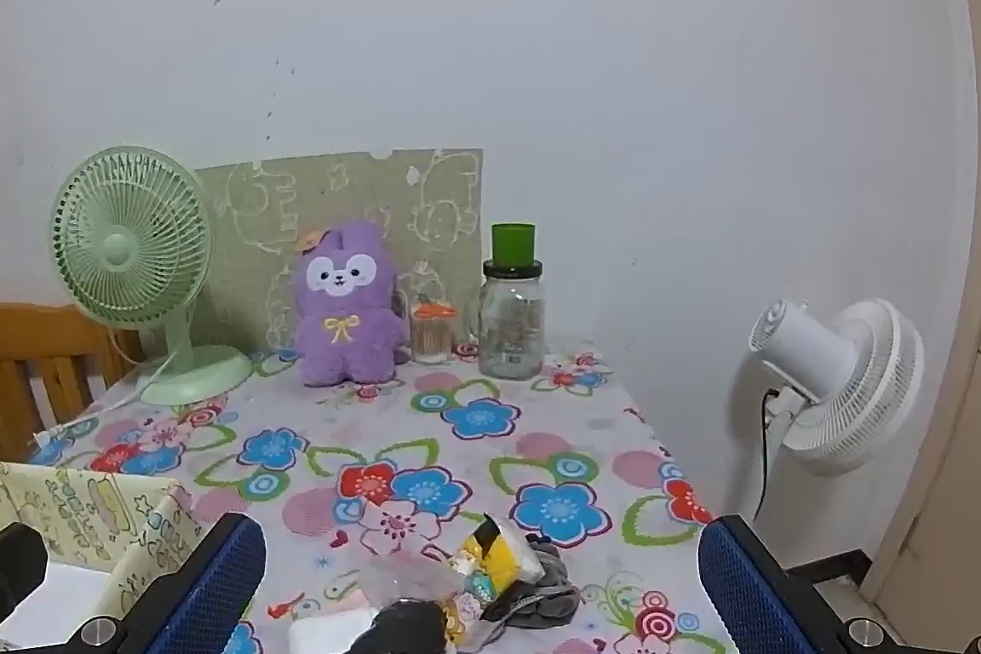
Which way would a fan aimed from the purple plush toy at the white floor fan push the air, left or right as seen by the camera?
right
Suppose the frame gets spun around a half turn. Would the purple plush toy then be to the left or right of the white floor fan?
right
